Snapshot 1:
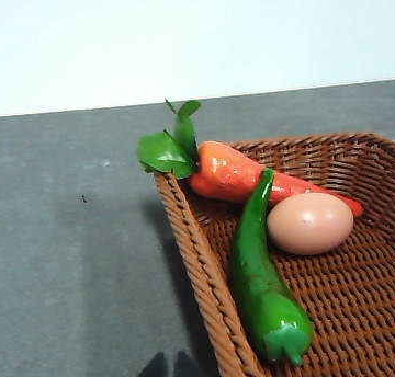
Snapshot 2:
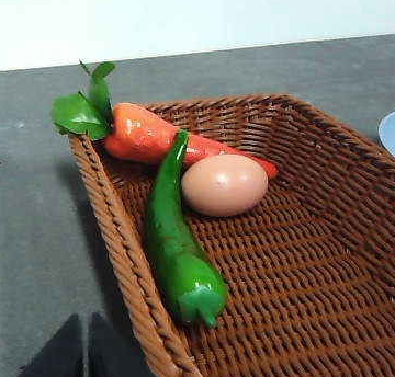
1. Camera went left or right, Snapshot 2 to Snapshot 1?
left
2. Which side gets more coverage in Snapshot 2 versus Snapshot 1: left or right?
right
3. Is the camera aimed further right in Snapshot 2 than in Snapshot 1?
yes
